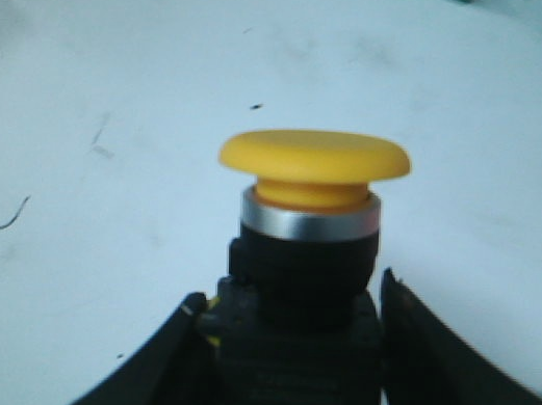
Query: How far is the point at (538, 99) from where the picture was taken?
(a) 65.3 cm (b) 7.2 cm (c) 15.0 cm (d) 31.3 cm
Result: (d) 31.3 cm
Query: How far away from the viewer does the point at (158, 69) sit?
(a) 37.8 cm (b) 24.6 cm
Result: (a) 37.8 cm
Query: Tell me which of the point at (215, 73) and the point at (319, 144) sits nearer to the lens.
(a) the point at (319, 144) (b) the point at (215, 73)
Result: (a) the point at (319, 144)
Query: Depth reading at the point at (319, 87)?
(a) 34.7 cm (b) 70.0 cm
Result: (a) 34.7 cm
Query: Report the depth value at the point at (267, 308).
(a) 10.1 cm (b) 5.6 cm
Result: (a) 10.1 cm
